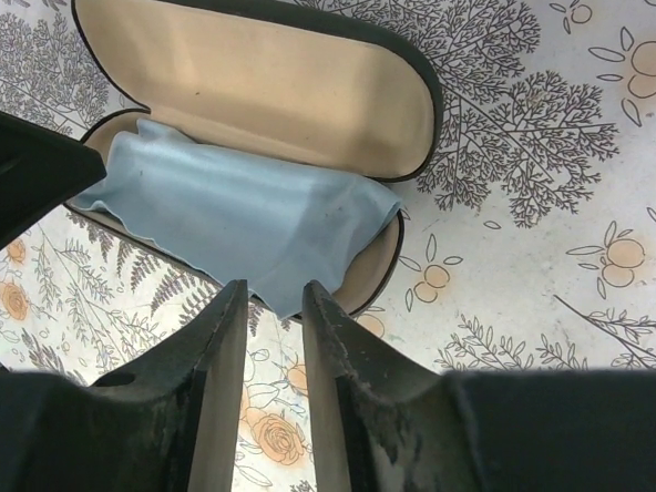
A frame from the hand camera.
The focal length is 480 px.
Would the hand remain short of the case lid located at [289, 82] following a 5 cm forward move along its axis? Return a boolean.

true

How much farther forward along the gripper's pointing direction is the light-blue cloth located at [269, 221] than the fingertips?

About 4.5 cm along the axis.

